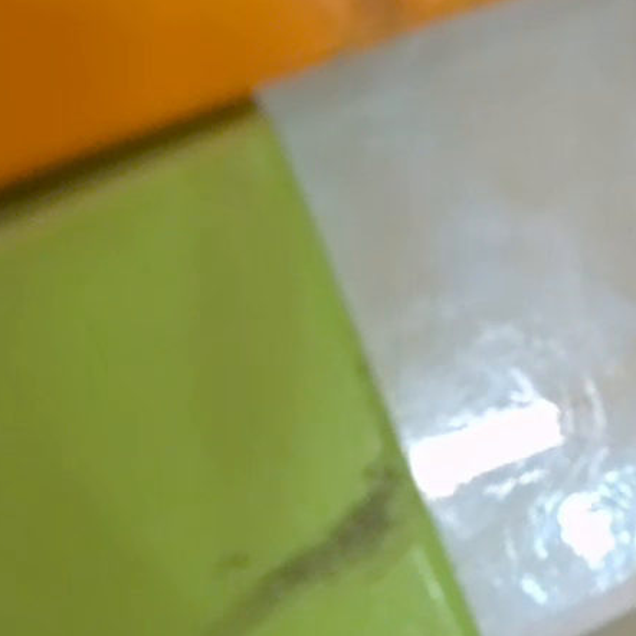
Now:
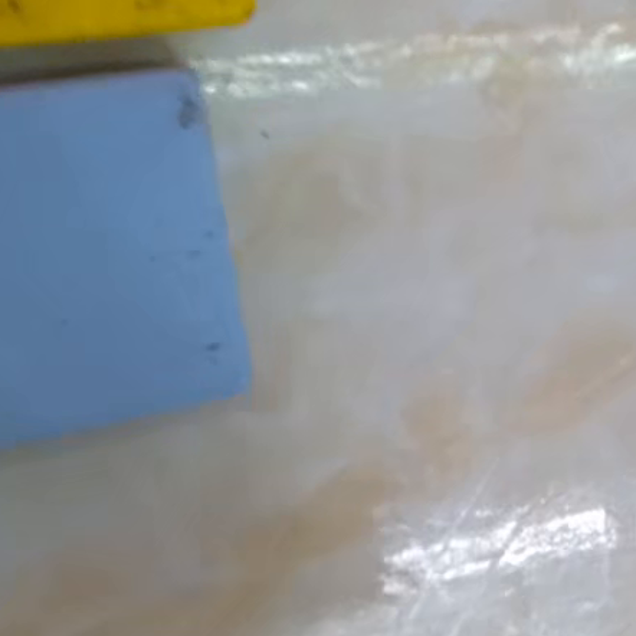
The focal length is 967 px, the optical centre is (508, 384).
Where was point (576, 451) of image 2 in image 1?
out of view
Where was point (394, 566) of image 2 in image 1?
out of view
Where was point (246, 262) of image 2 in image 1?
out of view
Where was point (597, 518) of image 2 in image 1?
out of view
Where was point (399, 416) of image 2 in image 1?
out of view
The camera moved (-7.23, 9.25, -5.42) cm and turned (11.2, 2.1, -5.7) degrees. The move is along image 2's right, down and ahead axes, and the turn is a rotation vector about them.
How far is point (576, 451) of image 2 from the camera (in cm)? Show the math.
In image 1: out of view, so can't triangulate
Depth by eye: about 12.7 cm
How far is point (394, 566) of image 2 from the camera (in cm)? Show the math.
In image 1: out of view, so can't triangulate
Depth by eye: about 12.1 cm
